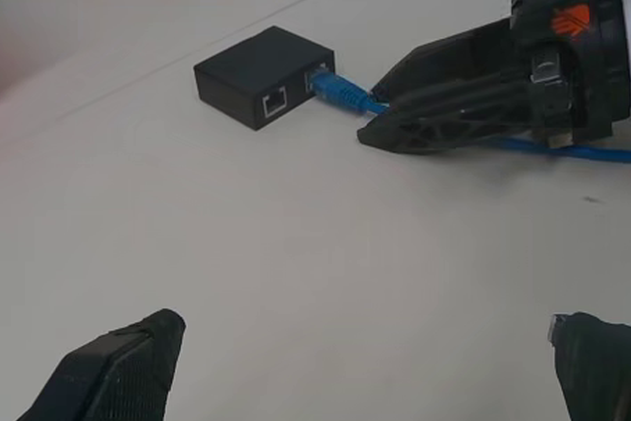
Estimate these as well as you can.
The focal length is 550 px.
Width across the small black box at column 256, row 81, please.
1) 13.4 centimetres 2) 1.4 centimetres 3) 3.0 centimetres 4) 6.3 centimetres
4
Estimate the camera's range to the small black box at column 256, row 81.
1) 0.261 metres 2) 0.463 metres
1
